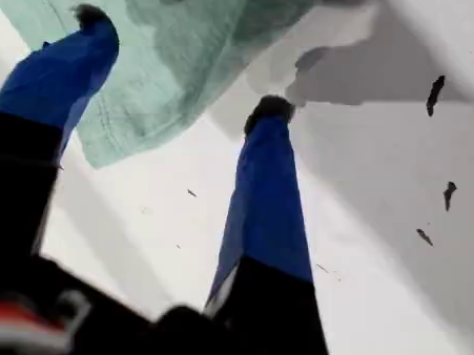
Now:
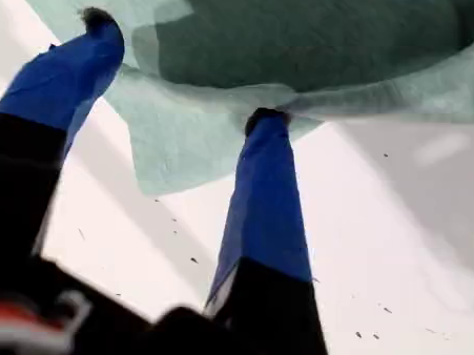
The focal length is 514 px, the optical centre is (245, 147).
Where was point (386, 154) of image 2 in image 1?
hidden
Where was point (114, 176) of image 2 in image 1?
out of view
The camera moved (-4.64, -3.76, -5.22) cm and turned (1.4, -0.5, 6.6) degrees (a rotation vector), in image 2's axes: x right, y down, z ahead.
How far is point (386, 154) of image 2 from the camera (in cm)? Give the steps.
Match in image 1: hidden, so can't triangulate
Depth by eye ≈ 20.2 cm
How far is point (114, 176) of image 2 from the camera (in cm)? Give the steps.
Match in image 1: out of view, so can't triangulate
Depth by eye ≈ 28.3 cm
